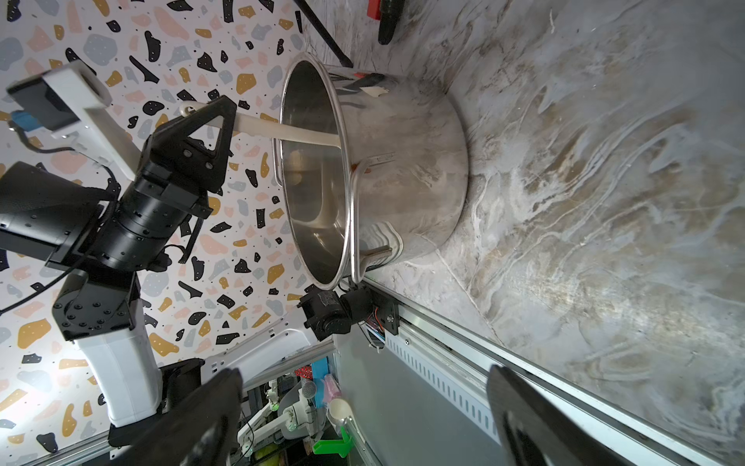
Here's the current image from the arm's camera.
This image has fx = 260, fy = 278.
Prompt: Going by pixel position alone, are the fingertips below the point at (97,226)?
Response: yes

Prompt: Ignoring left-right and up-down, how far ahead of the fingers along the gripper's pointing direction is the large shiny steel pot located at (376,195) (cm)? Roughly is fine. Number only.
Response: 17

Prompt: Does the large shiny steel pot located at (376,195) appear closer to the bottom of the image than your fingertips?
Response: no

